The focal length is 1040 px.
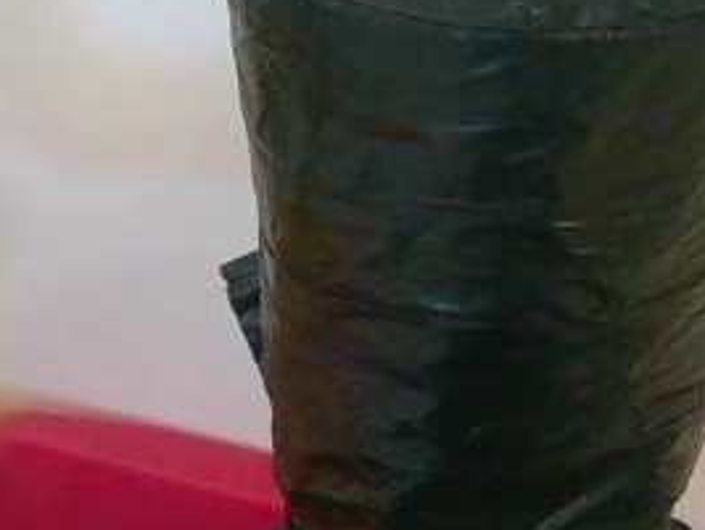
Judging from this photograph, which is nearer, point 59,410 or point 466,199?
point 466,199

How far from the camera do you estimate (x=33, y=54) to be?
21.1 cm

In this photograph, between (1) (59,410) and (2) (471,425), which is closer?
(2) (471,425)

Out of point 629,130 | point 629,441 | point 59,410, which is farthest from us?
point 59,410

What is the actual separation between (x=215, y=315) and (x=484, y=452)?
0.162 m

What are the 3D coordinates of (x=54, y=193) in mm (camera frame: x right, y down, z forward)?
(-67, -16, 238)

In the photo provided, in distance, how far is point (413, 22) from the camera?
6.8 centimetres

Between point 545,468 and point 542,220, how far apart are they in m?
0.029

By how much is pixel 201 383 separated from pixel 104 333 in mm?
28

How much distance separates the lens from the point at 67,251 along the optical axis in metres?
0.250

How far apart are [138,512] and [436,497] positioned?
0.658 feet

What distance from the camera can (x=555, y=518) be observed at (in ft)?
0.329

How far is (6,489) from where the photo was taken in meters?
0.293

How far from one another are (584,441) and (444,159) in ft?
0.112

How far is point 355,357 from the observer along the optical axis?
91mm

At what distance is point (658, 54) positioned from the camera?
68 mm

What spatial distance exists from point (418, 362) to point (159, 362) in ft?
0.624

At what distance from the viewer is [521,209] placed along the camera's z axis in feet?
0.249

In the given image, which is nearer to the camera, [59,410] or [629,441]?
[629,441]

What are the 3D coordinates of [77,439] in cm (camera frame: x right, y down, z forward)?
(-7.5, 4.8, 29.2)

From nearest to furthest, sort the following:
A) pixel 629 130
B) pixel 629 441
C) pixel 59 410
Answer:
pixel 629 130 < pixel 629 441 < pixel 59 410

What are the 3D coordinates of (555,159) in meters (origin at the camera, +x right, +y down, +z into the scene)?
(0.014, -0.008, 0.073)

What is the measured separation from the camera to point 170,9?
0.192m
